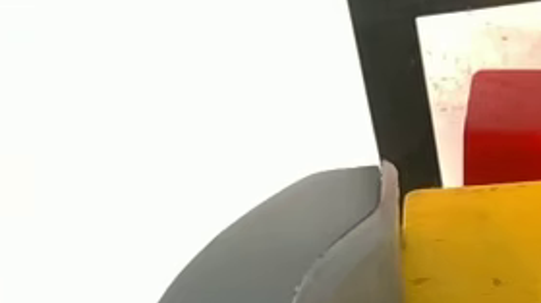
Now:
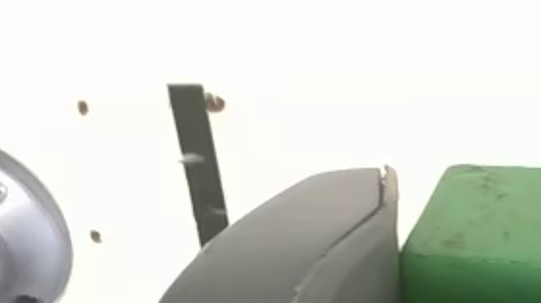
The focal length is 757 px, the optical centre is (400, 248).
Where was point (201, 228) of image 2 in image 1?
out of view
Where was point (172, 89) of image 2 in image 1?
out of view
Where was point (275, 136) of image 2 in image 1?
out of view
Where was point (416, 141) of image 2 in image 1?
out of view
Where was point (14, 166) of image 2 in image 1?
out of view
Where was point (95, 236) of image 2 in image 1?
out of view
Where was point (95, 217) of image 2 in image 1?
out of view
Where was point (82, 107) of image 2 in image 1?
out of view
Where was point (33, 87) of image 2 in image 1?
out of view
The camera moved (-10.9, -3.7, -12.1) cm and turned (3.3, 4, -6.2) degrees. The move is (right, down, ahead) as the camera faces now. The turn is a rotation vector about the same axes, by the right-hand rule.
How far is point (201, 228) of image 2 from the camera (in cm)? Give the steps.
In image 1: out of view, so can't triangulate
Estimated depth ≈ 36.4 cm
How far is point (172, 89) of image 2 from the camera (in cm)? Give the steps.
In image 1: out of view, so can't triangulate
Estimated depth ≈ 33.0 cm
